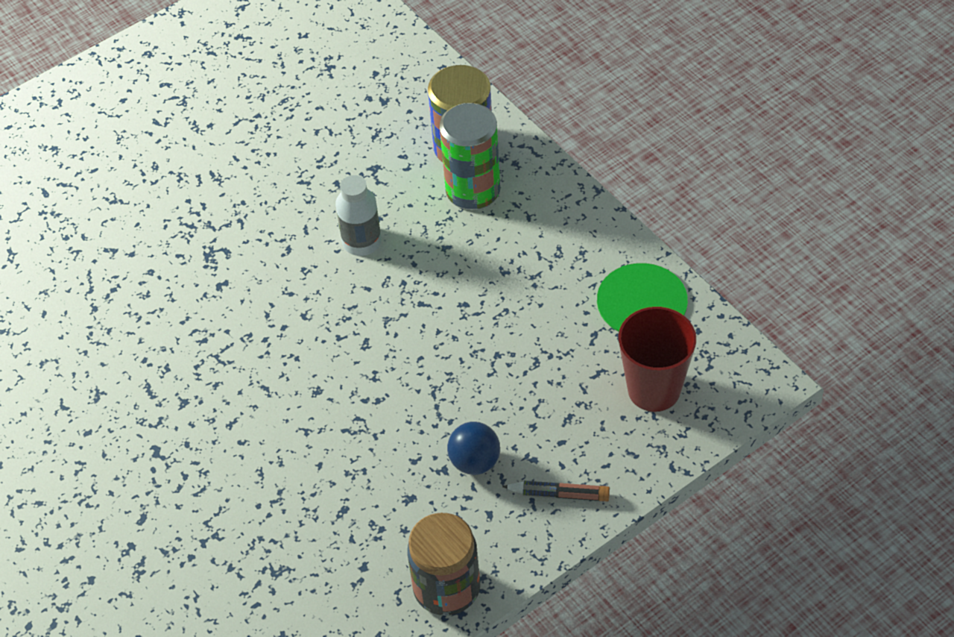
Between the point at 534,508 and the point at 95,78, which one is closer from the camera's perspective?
the point at 534,508

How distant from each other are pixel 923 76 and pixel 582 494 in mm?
1781

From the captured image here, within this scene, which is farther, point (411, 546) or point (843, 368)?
point (843, 368)

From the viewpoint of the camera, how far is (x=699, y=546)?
2.81m

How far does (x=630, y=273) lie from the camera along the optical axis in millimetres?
2063

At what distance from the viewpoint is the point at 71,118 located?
2.25 metres

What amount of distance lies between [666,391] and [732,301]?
3.934 ft

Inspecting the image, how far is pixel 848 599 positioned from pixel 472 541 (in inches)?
45.63

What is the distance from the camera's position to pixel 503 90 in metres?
3.40

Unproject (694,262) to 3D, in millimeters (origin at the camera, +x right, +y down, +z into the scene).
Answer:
(380, -97, 3139)

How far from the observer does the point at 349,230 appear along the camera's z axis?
206.7 centimetres

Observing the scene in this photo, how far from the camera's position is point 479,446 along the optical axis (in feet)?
6.16

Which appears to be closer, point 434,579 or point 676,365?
point 434,579

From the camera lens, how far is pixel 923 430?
2.92 m

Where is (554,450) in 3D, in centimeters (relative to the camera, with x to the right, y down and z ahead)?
(8.3, 14.3, 193.1)

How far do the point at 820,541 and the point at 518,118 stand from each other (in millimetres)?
968

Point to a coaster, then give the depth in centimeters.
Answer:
[639,292], 204.7 centimeters

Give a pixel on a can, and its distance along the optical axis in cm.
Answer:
(470, 156), 205.2 cm

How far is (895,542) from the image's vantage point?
2.80m
